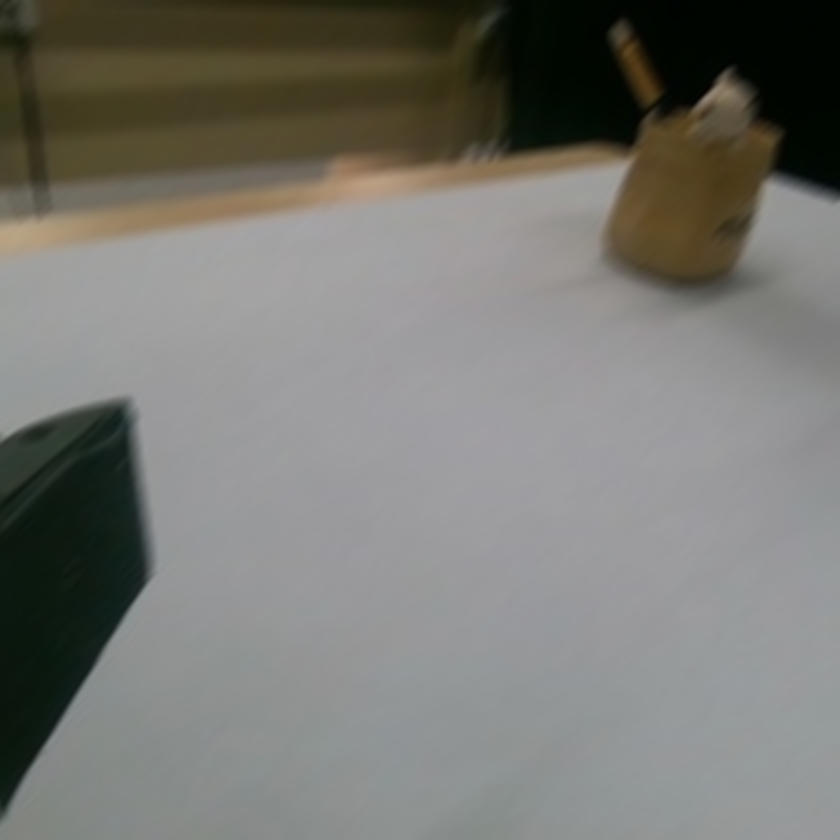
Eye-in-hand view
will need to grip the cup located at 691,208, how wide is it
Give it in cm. 7.2 centimetres
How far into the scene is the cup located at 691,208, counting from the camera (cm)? 39.6 centimetres
